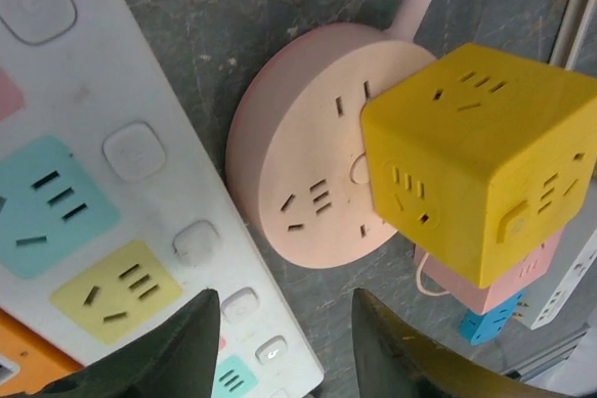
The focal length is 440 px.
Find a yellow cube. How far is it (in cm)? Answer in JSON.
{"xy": [483, 148], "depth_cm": 13.2}
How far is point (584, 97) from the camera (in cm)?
13.6
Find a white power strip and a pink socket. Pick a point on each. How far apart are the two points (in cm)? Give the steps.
White power strip: at (156, 189), depth ~ 13.6 cm
Pink socket: at (299, 189), depth ~ 17.0 cm
Gap across the image ~ 4.5 cm
Depth gap = 17.0 - 13.6 = 3.4 cm
Distance = sqrt(gap across the image**2 + depth gap**2) = sqrt(4.5**2 + 3.4**2) = 5.6 cm
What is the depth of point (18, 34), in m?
0.097
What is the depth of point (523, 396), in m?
0.063
